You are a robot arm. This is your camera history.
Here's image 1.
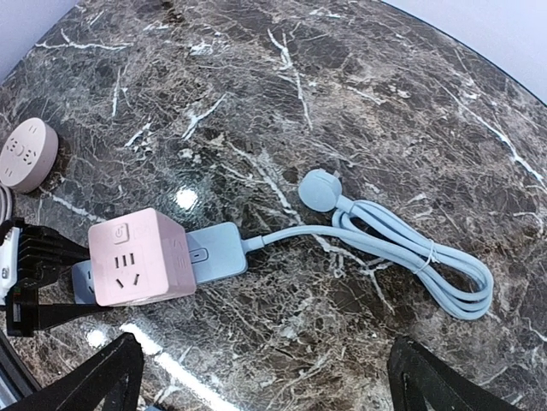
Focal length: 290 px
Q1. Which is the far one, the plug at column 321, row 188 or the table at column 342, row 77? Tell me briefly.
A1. The table.

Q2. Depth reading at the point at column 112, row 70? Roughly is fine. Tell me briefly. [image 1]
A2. Close to 35 cm.

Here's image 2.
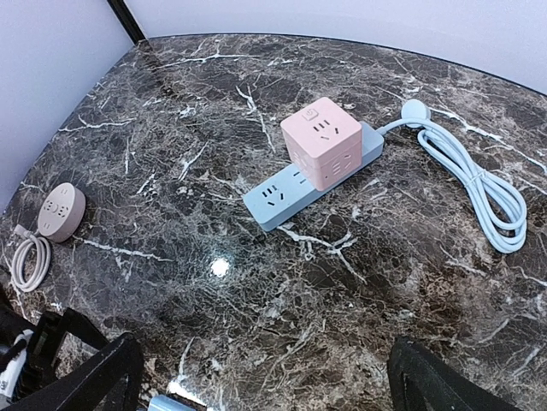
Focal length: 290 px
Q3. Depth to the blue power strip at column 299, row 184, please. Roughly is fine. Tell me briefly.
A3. Approximately 31 cm.

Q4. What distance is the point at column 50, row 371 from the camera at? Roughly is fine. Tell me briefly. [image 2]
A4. That's 14 cm.

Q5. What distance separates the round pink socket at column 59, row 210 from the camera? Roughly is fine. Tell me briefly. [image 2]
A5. The depth is 40 cm.

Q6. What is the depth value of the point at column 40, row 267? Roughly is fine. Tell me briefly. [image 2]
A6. It's about 38 cm away.

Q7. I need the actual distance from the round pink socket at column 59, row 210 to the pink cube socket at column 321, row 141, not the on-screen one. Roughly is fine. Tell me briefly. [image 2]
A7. It's about 42 cm.

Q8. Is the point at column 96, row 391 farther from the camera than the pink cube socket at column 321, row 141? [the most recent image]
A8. nope

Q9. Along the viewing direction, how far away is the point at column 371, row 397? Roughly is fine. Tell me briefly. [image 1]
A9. I'd say 22 cm.

